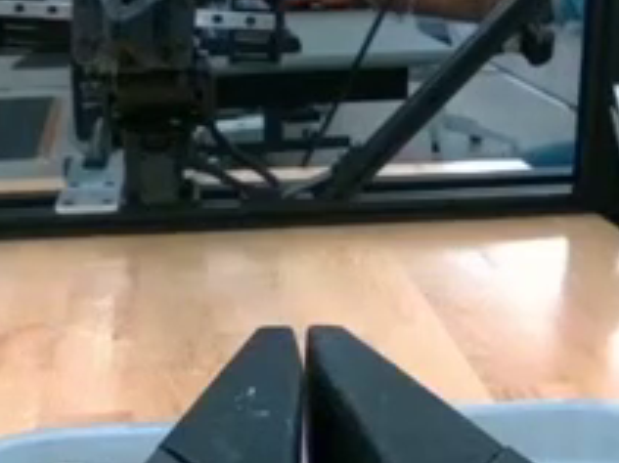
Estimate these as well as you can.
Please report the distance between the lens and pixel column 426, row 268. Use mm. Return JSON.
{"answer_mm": 689}

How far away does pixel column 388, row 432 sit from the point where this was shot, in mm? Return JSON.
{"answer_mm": 80}

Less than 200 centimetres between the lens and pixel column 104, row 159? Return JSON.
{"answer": true}

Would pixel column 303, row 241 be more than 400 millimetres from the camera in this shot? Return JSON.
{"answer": true}

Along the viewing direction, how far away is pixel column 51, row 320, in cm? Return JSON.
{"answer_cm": 59.4}

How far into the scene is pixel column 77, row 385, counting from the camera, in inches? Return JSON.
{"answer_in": 20.4}

